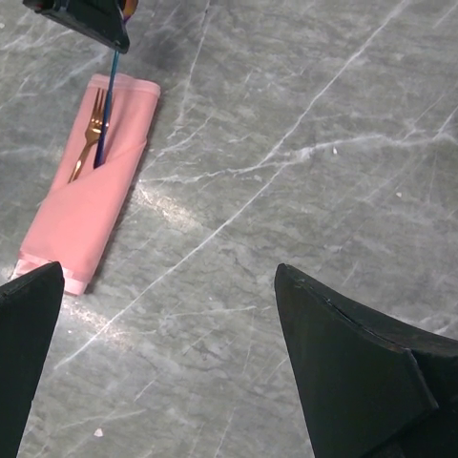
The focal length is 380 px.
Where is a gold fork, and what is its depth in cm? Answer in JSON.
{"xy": [94, 126], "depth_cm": 42.3}
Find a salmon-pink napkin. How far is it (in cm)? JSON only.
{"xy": [72, 226], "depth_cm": 40.0}
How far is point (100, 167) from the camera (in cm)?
41.4
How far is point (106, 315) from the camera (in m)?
0.404
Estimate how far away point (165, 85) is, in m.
0.431
